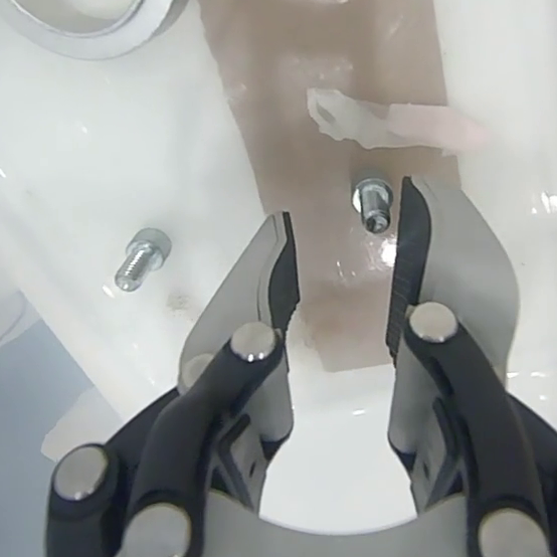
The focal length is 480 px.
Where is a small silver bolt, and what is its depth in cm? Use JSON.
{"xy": [369, 203], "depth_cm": 14.4}
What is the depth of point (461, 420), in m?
0.073
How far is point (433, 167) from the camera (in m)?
0.143
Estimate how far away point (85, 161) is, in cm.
14.2
